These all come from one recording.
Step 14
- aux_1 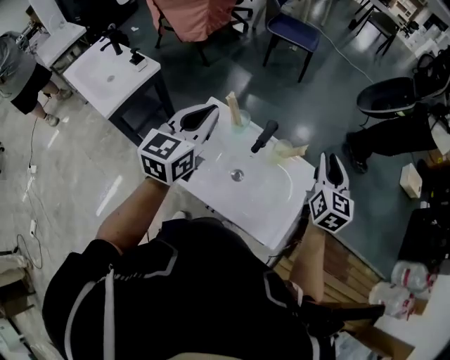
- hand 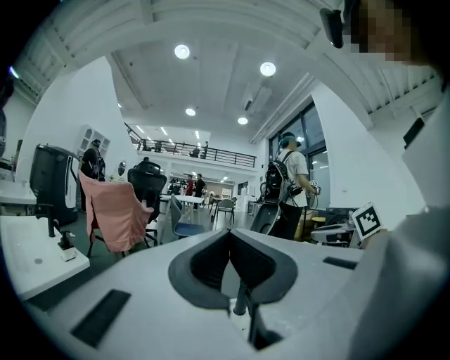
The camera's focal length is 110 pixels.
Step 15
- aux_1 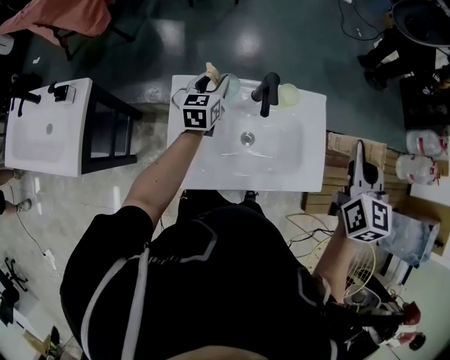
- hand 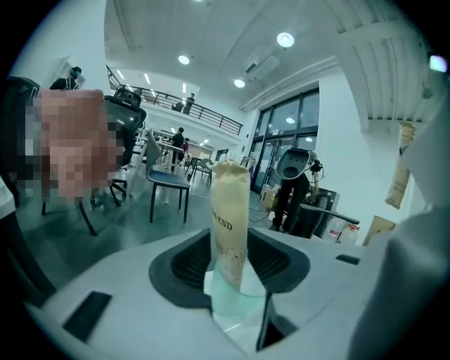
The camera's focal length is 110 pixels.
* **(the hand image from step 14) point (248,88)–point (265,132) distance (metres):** 2.55
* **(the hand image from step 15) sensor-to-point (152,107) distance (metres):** 3.98
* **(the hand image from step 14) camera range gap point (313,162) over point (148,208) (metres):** 1.86
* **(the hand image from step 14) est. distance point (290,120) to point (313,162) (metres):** 2.31
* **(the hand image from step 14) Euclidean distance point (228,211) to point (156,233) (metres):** 2.03
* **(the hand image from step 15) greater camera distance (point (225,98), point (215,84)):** point (225,98)
